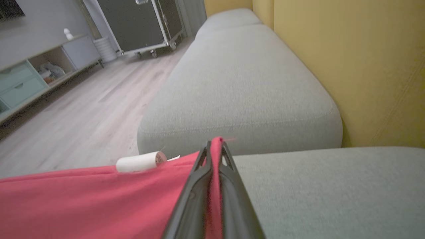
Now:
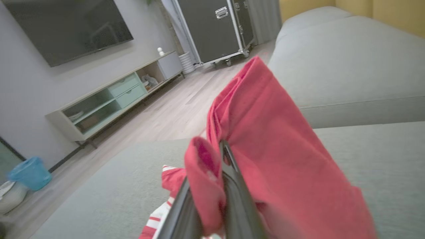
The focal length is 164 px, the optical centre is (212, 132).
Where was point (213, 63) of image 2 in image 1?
[138, 53]
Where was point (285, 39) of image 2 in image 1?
[196, 41]
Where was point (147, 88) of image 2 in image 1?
[49, 80]
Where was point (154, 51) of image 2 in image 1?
[59, 32]
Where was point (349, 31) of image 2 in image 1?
[246, 42]
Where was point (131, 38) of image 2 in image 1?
[21, 13]
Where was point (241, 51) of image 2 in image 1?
[166, 43]
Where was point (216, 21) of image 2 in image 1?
[135, 6]
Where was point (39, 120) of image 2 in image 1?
out of view
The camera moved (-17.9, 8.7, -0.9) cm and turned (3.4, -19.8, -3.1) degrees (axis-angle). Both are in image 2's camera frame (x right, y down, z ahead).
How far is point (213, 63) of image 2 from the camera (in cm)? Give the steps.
In image 1: (138, 53)
Lens distortion: small
Corrected for the turn = (138, 53) rotated by (-3.4, 19.8, 3.1) degrees = (204, 69)
Disparity in x = 204 - 213 = -9 px, too small to triangulate
Depth by eye: about 308.8 cm
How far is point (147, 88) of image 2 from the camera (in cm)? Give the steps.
In image 1: (49, 80)
Lens distortion: too large to triangulate
Depth by eye: about 244.5 cm
